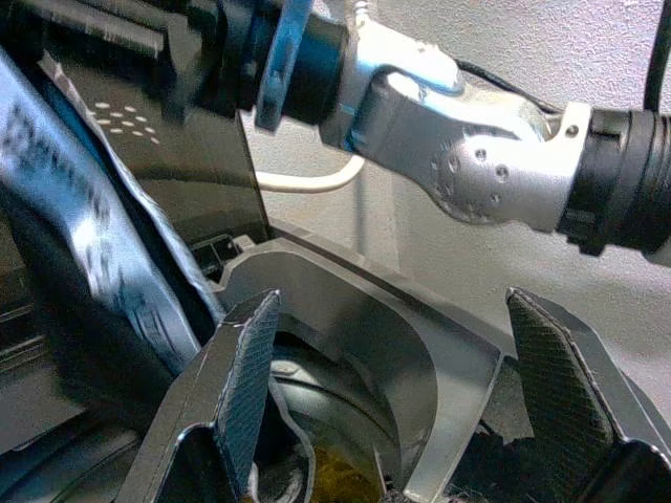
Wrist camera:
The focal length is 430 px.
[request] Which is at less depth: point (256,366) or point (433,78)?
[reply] point (256,366)
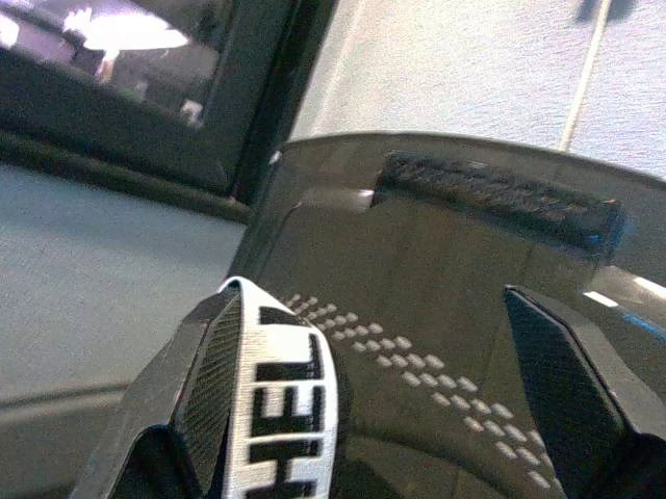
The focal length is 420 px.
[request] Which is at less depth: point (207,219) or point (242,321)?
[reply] point (242,321)
